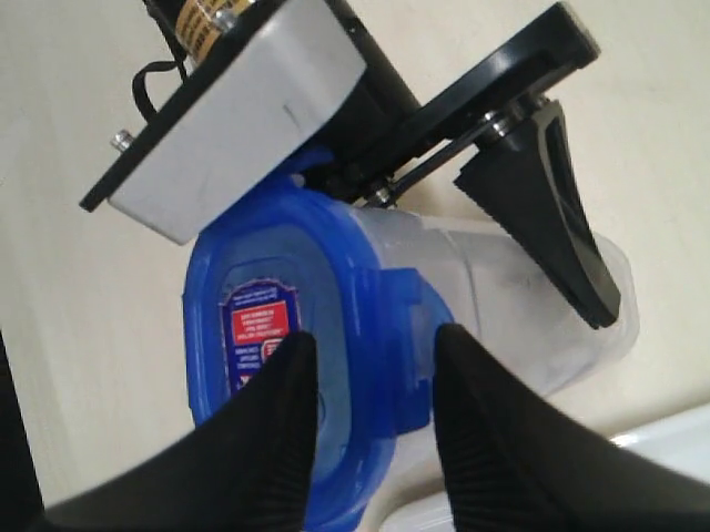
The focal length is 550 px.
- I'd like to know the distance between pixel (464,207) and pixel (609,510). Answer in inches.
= 8.6
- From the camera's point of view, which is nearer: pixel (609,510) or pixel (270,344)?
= pixel (609,510)
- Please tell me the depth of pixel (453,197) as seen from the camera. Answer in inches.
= 10.5
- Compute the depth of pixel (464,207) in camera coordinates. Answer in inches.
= 10.4
